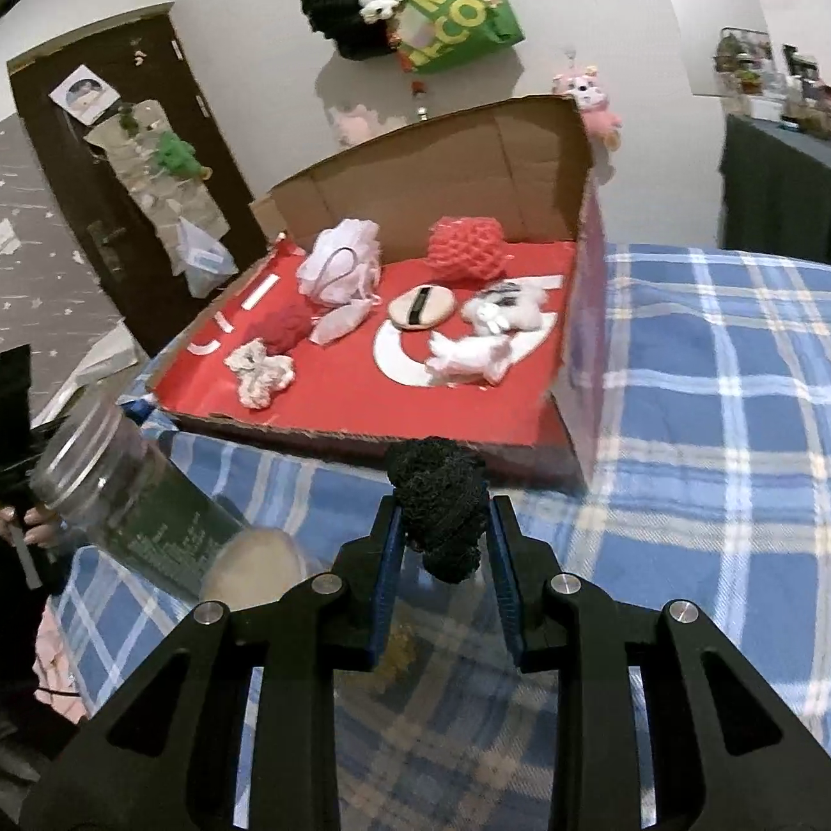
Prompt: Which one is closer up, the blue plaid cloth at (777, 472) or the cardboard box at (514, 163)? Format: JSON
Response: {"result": "blue plaid cloth"}

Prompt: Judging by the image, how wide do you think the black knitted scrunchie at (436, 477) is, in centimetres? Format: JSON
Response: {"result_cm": 2.4}

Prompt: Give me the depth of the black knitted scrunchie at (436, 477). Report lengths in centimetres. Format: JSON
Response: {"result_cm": 10.7}

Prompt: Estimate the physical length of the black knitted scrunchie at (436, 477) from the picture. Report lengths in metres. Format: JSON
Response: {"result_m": 0.043}

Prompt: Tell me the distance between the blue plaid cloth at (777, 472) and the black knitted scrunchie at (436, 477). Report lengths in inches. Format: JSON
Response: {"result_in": 6.1}

